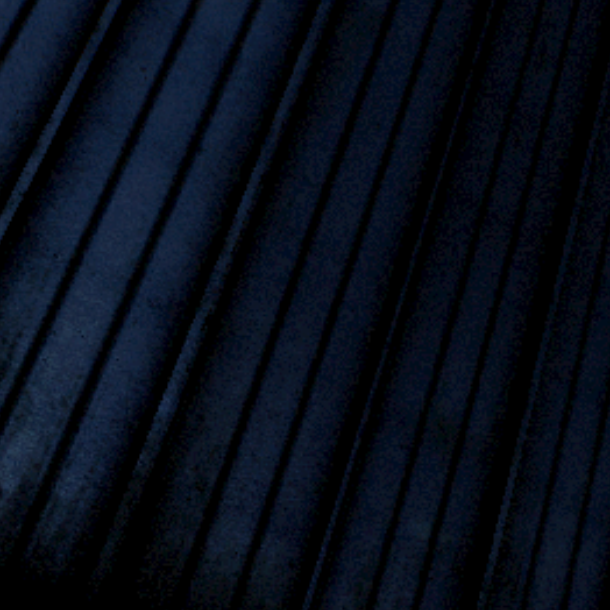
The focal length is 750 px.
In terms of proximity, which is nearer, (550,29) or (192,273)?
(192,273)

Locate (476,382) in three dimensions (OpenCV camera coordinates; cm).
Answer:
(151, 72, 652)

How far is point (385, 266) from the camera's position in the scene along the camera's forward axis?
6556mm

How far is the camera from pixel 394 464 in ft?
19.4

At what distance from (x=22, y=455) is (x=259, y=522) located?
1.71 meters

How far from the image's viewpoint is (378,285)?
6.46 meters

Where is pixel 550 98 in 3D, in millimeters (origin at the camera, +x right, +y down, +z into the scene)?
(2466, -1940, 8074)

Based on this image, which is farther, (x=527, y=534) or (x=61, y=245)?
(x=527, y=534)

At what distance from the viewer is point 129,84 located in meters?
6.18

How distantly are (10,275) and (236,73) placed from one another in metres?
2.56

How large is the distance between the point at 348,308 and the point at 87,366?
2.16 meters

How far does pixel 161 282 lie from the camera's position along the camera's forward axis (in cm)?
569

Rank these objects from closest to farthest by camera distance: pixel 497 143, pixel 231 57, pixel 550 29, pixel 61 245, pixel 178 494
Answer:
pixel 178 494 → pixel 61 245 → pixel 231 57 → pixel 497 143 → pixel 550 29

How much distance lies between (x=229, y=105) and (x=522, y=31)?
136 inches

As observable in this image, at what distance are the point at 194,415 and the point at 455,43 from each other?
4.55m

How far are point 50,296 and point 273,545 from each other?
7.73ft

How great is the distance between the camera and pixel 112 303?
216 inches

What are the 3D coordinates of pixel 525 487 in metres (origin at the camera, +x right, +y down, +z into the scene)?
(1.95, 1.62, 6.34)

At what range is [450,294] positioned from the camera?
673cm

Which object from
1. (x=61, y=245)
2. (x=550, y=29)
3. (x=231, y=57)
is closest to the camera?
(x=61, y=245)

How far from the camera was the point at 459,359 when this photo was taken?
257 inches

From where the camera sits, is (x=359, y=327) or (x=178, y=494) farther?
(x=359, y=327)

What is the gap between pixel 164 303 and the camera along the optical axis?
564 centimetres
